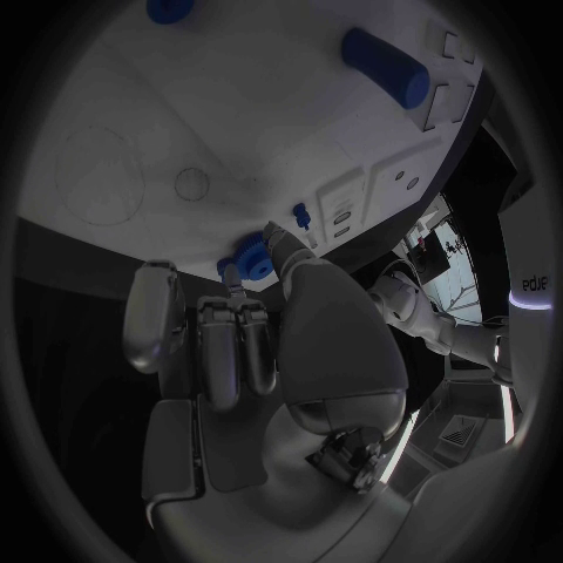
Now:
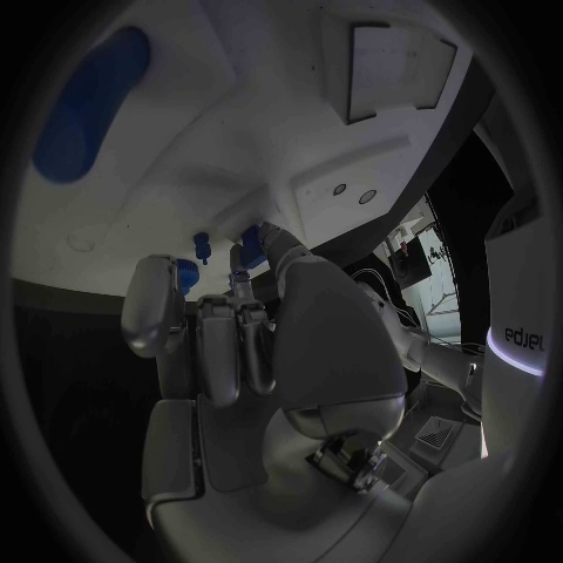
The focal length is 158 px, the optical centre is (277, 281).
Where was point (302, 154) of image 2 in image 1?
[386, 146]
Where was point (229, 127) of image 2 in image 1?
[362, 116]
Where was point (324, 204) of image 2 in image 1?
[387, 187]
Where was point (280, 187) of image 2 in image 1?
[368, 169]
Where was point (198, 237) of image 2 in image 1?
[301, 205]
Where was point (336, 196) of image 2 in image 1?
[396, 181]
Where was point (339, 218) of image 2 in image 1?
[390, 203]
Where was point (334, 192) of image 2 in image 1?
[396, 178]
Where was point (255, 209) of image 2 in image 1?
[351, 184]
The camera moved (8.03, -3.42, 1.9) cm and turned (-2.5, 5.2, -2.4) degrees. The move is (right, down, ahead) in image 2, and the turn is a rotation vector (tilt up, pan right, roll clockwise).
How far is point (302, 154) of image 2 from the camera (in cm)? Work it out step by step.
Same point in image 1: (386, 146)
Lens distortion: too large to triangulate
Estimated depth ≈ 9.2 cm
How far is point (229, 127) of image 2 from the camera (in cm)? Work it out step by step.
Same point in image 1: (362, 116)
Lens distortion: too large to triangulate
Estimated depth ≈ 6.1 cm
